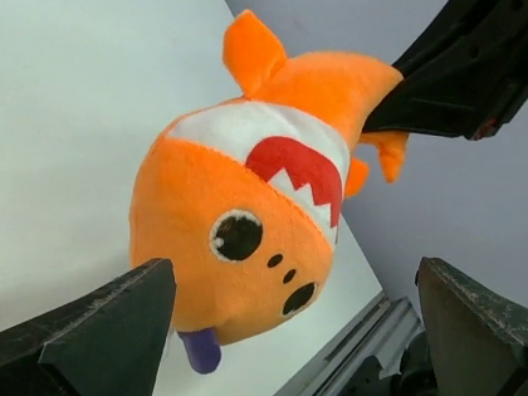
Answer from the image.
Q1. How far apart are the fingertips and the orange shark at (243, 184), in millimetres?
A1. approx 73 millimetres

